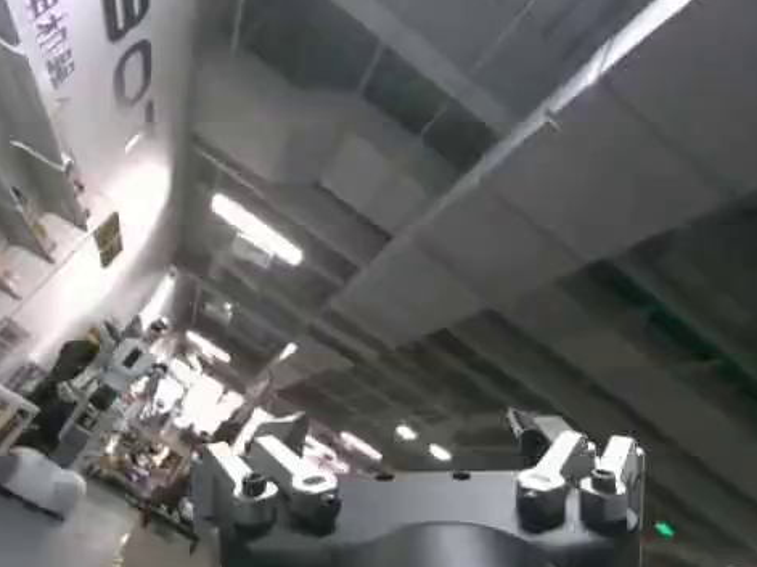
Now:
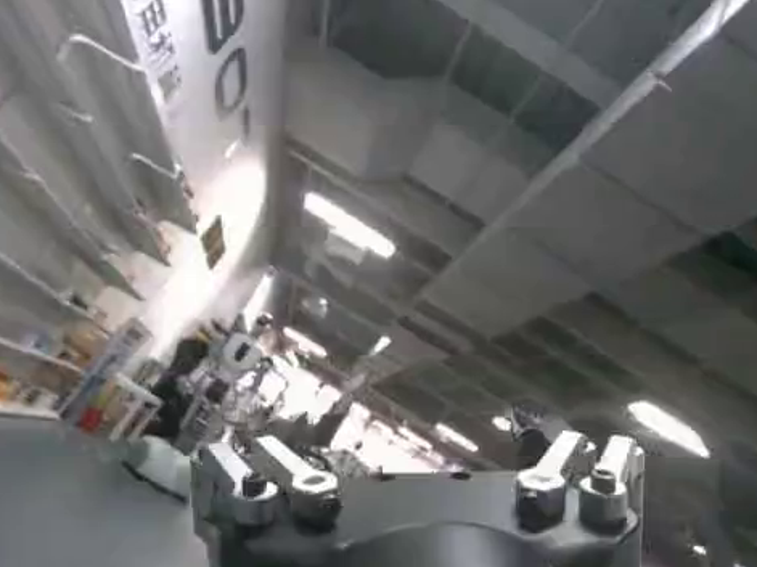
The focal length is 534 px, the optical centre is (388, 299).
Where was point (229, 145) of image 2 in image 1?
[128, 139]
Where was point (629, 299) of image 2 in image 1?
[522, 316]
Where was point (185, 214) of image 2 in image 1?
[74, 208]
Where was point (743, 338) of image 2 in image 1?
[620, 356]
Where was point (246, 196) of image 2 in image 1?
[147, 194]
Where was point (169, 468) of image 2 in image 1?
[45, 482]
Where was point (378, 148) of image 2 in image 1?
[288, 155]
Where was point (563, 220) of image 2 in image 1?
[463, 239]
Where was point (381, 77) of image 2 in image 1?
[294, 85]
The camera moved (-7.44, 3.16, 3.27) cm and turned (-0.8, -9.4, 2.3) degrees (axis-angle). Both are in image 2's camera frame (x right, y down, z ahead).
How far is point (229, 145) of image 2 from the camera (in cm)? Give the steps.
In image 1: (128, 139)
Lens distortion: small
With the camera's turn undone = (128, 139) rotated by (0.8, 9.4, -2.3) degrees = (223, 149)
Parallax in x = 223 - 229 = -6 px, too small to triangulate
Depth by eye ≈ 495.1 cm
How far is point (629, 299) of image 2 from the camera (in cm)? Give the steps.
In image 1: (522, 316)
Lens distortion: small
With the camera's turn undone = (522, 316) rotated by (0.8, 9.4, -2.3) degrees = (620, 302)
Parallax in x = 620 - 629 = -9 px, too small to triangulate
Depth by eye ≈ 550.9 cm
